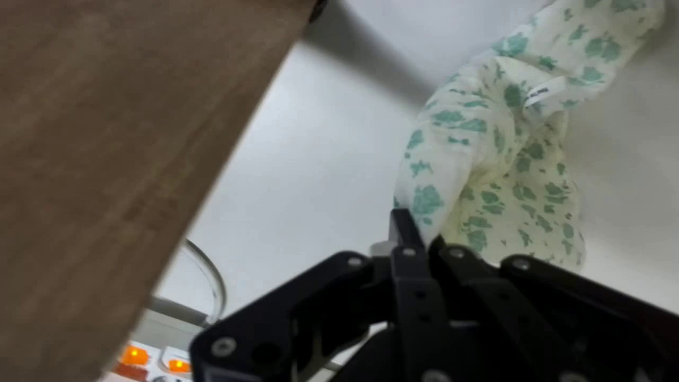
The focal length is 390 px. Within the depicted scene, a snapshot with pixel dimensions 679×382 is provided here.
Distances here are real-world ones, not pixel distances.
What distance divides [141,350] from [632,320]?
1.229ft

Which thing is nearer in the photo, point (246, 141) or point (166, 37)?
point (166, 37)

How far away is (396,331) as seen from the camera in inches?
3.47

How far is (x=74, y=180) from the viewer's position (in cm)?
10.0

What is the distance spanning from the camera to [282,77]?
290 millimetres

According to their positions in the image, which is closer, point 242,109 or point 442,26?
point 242,109

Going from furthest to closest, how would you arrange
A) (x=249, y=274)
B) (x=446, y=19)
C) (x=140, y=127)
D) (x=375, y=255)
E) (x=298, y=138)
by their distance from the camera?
(x=249, y=274) → (x=298, y=138) → (x=446, y=19) → (x=375, y=255) → (x=140, y=127)

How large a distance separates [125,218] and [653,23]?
311mm

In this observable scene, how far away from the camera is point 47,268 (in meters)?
0.088

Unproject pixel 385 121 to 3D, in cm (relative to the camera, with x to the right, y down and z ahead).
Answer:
(3.6, -5.5, 30.6)

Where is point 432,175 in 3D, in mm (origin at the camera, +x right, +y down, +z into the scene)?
(40, -7, 168)

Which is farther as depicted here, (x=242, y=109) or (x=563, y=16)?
(x=563, y=16)

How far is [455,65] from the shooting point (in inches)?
11.33

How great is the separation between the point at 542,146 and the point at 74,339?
29.3 cm

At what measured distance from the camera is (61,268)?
0.089 m

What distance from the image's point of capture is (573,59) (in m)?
0.242

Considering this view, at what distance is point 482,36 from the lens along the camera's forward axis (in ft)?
0.915

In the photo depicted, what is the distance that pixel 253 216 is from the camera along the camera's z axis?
1.114 ft

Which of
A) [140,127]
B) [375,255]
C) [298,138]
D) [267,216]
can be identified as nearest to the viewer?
[140,127]

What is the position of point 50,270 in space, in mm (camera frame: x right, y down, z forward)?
(-65, 18, 88)

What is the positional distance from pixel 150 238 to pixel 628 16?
0.290 m

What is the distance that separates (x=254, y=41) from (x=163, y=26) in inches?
1.71
